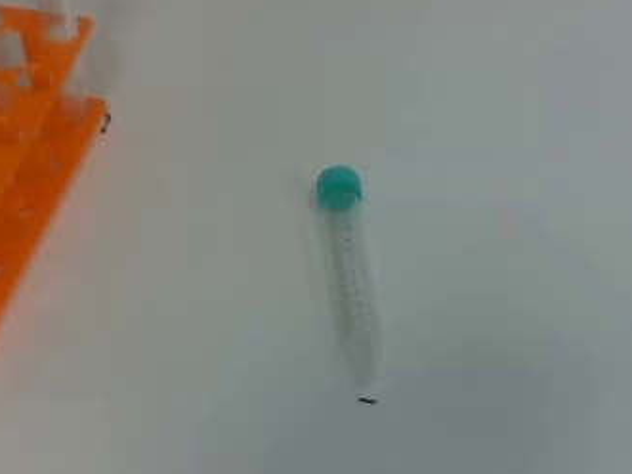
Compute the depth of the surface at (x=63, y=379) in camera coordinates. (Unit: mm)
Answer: 484 mm
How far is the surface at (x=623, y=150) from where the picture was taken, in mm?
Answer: 589 mm
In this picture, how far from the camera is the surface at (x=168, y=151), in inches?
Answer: 23.0 in
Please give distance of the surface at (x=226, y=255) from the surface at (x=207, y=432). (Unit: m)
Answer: 0.099 m
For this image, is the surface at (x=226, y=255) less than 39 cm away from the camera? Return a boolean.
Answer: False
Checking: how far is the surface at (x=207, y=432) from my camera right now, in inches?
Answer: 18.3 in
